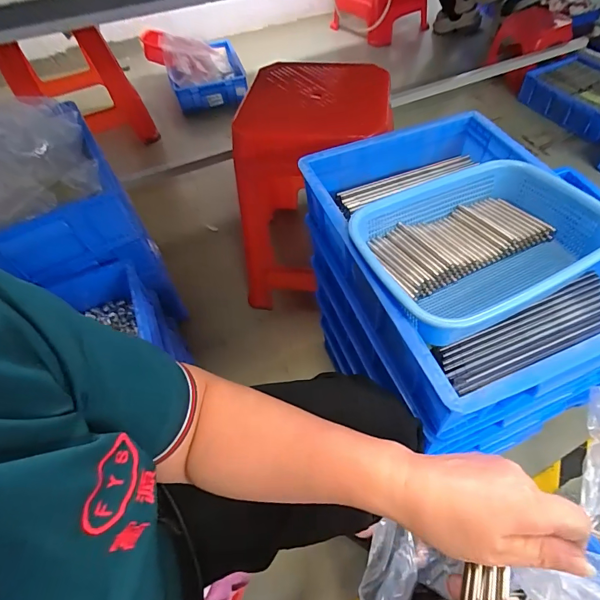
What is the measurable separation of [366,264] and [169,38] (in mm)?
1485

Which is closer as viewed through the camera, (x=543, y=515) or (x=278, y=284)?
(x=543, y=515)

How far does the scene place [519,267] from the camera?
47.1cm

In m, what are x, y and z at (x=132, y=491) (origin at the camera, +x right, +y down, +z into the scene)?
(-0.095, 0.111, 0.233)

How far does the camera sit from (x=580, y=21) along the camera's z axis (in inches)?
65.99

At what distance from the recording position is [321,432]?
0.306m

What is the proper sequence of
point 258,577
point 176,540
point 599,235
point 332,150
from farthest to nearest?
point 258,577 → point 332,150 → point 599,235 → point 176,540

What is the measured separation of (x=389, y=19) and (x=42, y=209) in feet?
6.205

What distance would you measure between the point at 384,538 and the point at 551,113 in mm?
1601

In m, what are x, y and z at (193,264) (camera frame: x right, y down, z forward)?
(-0.314, -0.110, 1.190)

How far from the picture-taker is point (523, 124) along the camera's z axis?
138.3 centimetres

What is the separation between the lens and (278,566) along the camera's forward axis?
0.696 m

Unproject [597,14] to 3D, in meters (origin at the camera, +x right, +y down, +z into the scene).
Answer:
(1.405, -1.347, 1.646)

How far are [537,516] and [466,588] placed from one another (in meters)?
0.074

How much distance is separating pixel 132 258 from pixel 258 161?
300 mm

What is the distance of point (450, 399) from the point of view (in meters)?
0.326

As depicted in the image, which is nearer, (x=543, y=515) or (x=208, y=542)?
(x=543, y=515)

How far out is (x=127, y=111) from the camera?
136.2cm

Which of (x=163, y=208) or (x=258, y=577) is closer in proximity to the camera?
(x=258, y=577)

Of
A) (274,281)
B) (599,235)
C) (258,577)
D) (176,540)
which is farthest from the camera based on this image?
(274,281)

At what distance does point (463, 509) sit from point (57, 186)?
80.4 centimetres

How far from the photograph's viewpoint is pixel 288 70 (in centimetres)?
77.6

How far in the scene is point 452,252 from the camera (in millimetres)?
473
